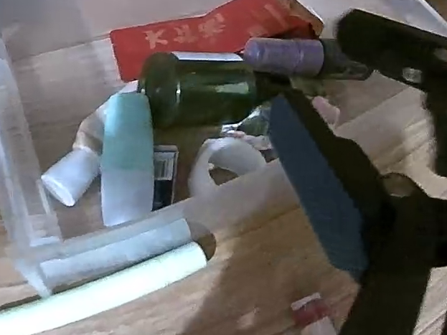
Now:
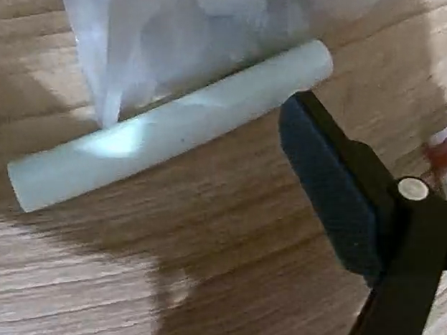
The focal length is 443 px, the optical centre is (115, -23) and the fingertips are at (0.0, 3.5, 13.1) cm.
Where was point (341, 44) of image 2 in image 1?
[222, 240]
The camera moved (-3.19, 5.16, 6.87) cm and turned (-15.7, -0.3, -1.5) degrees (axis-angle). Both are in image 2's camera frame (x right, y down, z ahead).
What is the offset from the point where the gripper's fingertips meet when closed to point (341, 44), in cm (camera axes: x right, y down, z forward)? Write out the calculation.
In image 1: (222, 240)
Lens distortion: large, but it mostly cancels out here
Corrected for the turn = (222, 240) rotated by (15.7, 0.3, 1.5) degrees = (208, 98)
Disparity in x = 208 - 341 = -133 px
Pixels from centre = 208 - 115 = 93 px
Depth = (focal length · move right - pixels from centre · move ahead) / disparity = (443 · (-3.19) - 93 · 6.87) / (-133) = (-1413.17 - 638.91) / (-133) = -2052.08 / (-133) = 15.4 cm
Right of the camera ≈ 8.7 cm
Down from the camera ≈ 2.6 cm
From the fingertips = (right, down, depth) - fingertips = (8.7, 2.6, 15.4) - (0.0, 3.5, 13.1) = (8.7, -0.9, 2.3) cm
Between the fingers? no
